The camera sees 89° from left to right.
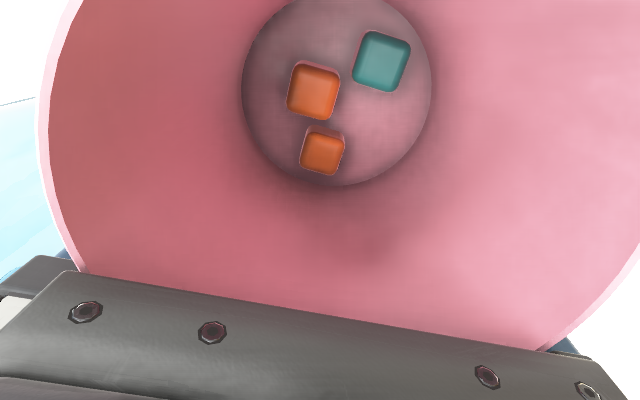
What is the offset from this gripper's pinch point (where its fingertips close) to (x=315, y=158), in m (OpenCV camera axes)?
(-0.005, -0.024, 0.009)

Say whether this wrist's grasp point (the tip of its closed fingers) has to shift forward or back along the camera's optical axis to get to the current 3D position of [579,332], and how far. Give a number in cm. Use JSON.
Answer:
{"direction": "forward", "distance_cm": 10.4}

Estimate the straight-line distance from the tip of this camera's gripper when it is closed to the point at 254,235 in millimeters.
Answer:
38

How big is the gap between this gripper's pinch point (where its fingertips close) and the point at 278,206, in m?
0.022

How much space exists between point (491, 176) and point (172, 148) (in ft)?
0.334

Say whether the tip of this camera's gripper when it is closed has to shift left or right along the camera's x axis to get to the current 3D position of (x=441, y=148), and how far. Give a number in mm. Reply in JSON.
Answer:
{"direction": "right", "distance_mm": 52}

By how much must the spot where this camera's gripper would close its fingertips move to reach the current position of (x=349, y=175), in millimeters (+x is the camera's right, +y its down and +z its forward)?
(14, -17, 34)

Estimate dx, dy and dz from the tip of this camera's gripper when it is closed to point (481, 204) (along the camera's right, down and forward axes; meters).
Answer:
(0.052, -0.002, -0.042)

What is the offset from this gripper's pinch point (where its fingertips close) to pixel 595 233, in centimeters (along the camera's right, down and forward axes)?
(5.6, 0.4, -8.3)

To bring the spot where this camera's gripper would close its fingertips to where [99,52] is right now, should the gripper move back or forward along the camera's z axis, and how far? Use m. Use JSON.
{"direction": "back", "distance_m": 0.098}

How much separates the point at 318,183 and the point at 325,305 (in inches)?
3.49

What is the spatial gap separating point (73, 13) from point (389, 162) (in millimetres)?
156

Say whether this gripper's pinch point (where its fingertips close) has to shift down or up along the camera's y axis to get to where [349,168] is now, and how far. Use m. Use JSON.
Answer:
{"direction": "up", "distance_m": 0.021}

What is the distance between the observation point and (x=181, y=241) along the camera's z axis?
0.317 feet

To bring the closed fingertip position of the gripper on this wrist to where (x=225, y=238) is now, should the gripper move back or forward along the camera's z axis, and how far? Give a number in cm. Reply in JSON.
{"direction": "back", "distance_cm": 3.7}

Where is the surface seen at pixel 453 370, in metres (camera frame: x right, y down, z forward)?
(0.024, 0.031, 0.060)

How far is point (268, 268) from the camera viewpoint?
0.121 meters

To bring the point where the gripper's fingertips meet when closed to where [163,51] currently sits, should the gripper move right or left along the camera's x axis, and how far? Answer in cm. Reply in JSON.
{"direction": "left", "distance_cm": 3.9}

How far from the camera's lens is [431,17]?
0.120 metres

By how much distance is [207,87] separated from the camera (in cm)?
11.9
